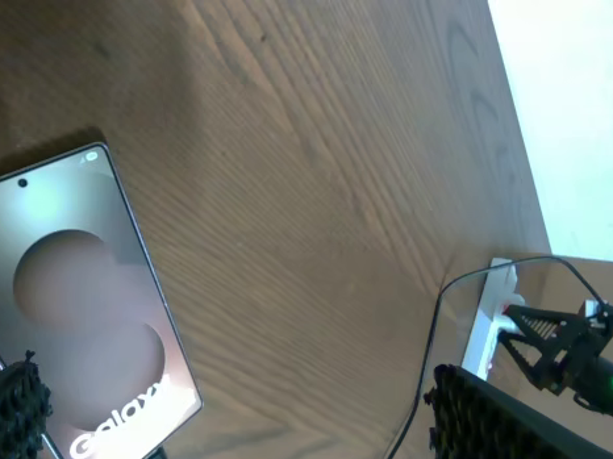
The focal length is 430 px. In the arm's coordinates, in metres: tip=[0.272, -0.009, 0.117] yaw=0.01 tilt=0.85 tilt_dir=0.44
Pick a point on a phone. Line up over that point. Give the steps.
Phone: pixel (30, 237)
Spot straight below the gripper: (41, 288)
Offset right in the picture ≈ -0.004 m
Offset up in the picture ≈ 0.022 m
Picture right, in the arm's axes = (cos(yaw), sin(yaw)) = (cos(0.01), sin(0.01)) = (1.000, 0.010)
Picture up, in the arm's axes = (-sin(yaw), cos(yaw)) = (-0.010, 1.000)
Move = offset right * picture right + offset up * picture up = -0.004 * (1.000, 0.010) + 0.022 * (-0.010, 1.000) = (-0.004, 0.022) m
Target = tip + move = (0.272, -0.009) + (-0.004, 0.022) = (0.268, 0.013) m
Distance to move = sqrt((-0.004)^2 + 0.022^2) = 0.022 m
Lined up before moving (within 0.02 m)? 0.022 >= 0.02, so no
